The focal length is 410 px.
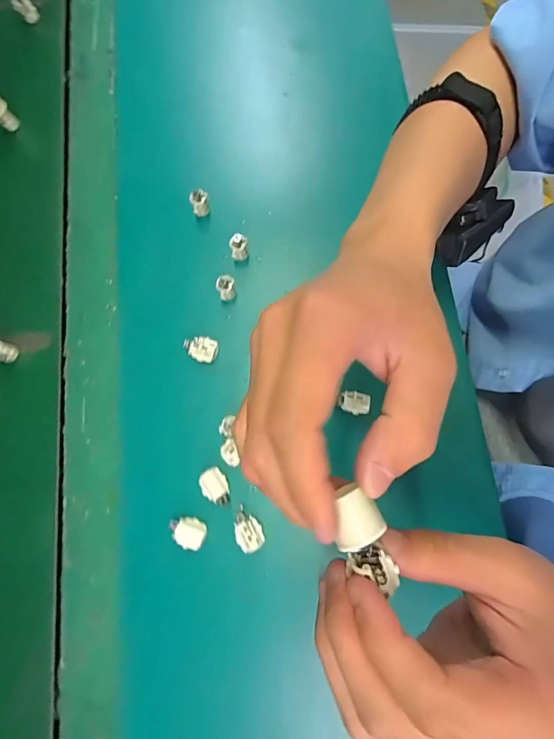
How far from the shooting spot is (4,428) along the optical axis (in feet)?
1.309

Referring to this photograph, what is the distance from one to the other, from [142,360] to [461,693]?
32.4cm

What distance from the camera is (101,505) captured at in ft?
1.157

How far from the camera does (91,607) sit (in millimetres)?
341

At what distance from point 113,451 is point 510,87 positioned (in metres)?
0.401

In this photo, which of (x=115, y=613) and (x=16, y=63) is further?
(x=16, y=63)

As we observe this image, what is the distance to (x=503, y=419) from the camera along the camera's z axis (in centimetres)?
37.5

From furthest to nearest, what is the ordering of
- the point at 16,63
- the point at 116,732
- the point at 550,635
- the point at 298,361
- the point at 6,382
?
1. the point at 16,63
2. the point at 6,382
3. the point at 116,732
4. the point at 550,635
5. the point at 298,361

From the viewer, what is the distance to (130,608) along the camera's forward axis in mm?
348

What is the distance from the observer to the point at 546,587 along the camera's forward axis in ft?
0.573

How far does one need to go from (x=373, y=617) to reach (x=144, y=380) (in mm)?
282

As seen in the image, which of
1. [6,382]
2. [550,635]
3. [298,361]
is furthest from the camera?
[6,382]

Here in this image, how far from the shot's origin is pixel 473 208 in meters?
0.277

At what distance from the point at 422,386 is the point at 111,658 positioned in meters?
0.333

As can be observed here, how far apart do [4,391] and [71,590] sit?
196mm

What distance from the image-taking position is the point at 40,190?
0.529m

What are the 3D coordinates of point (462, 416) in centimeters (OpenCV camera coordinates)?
(16.5, 4.1, 36.1)

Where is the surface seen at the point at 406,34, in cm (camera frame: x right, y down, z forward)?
(27.0, -69.7, 79.5)

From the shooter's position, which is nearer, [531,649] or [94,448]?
[531,649]

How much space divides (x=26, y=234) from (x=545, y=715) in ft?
2.128

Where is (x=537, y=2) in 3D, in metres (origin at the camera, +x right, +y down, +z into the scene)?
(0.163, -0.230, 0.234)

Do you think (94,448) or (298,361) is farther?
(94,448)

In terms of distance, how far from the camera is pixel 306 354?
0.462 ft
